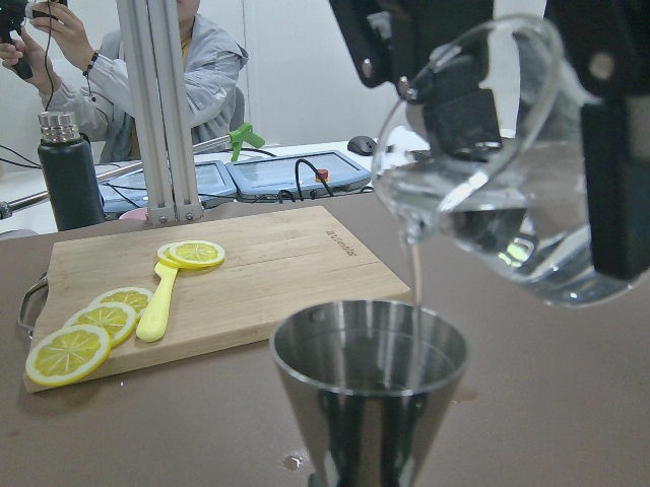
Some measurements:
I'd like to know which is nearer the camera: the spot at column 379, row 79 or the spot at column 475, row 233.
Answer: spot at column 475, row 233
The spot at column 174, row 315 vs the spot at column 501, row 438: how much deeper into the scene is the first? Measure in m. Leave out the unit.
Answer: 0.095
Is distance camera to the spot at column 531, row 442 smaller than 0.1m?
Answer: No.
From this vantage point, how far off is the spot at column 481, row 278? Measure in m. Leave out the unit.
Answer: 0.509
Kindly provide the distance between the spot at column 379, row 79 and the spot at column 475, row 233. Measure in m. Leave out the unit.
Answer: 0.058
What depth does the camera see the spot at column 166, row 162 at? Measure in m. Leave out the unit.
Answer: 0.588
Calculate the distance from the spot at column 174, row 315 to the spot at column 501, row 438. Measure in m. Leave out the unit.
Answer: 0.277
